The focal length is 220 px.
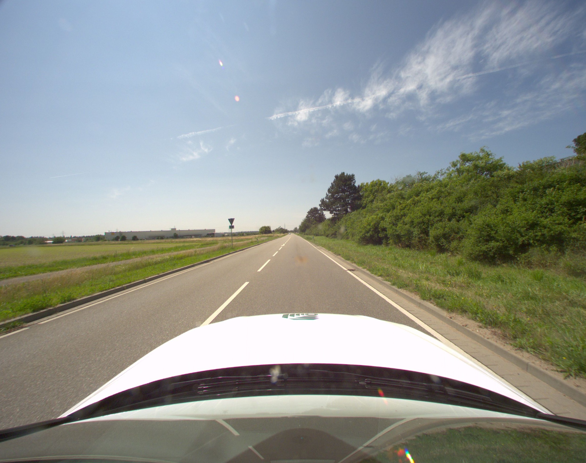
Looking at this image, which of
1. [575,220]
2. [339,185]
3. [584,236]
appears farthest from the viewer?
[339,185]

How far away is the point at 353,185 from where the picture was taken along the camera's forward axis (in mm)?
44560

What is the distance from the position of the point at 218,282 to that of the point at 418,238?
11089mm

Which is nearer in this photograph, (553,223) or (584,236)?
(584,236)

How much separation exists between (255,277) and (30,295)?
6432 mm

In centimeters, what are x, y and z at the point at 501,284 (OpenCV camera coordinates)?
(489, 128, 525)

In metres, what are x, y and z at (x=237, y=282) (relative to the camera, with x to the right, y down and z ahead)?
(-1.89, 1.65, 6.96)

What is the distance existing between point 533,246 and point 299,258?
9.94m

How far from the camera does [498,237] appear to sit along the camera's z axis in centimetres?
801

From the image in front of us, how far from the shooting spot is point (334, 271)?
851cm

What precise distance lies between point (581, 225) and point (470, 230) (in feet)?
9.07

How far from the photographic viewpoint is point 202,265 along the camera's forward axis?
12.9 m

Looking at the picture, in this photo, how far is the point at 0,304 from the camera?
19.2 feet

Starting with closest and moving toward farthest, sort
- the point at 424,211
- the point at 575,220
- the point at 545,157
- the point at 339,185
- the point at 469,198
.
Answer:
the point at 575,220 < the point at 469,198 < the point at 424,211 < the point at 545,157 < the point at 339,185

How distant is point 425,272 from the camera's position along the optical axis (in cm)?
742

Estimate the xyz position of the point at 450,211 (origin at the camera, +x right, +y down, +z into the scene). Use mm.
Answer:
(8225, -1019, 11781)

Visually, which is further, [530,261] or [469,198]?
[469,198]

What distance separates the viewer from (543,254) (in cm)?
685

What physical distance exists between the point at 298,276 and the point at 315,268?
1.62 m

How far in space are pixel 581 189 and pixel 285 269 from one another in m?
11.0

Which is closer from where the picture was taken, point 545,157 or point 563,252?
point 563,252

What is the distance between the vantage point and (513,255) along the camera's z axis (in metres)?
7.77

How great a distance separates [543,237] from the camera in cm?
714
